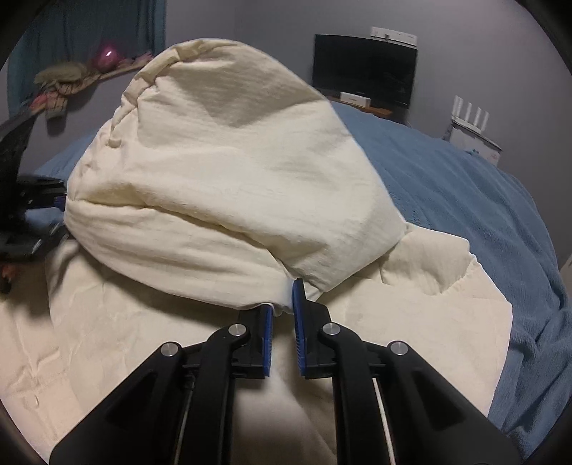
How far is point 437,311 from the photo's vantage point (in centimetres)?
14.6

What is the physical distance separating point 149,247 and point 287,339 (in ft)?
0.342

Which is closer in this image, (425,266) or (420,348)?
(420,348)

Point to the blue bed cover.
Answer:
[482, 214]

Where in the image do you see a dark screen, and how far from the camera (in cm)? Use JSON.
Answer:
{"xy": [365, 72], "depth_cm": 107.1}

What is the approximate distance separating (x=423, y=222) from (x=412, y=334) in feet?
0.546

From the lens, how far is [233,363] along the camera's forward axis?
0.061 metres

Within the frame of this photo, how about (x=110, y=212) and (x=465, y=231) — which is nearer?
(x=110, y=212)

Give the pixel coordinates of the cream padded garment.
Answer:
[221, 172]

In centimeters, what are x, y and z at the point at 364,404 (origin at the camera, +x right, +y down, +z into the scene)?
(2.1, 4.4, 4.2)

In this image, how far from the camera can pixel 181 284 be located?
4.22 inches

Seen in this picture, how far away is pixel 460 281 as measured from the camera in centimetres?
15.8

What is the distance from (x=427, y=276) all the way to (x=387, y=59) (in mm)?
1437

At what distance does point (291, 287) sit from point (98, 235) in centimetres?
12.8

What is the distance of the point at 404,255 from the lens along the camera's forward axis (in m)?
0.174

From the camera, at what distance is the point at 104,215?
10.6cm

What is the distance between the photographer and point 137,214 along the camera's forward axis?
0.107 m

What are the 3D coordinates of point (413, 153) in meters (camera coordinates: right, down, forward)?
(0.290, -0.183, 0.414)

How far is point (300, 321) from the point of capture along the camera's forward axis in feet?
0.272

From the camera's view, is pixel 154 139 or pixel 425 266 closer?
pixel 154 139
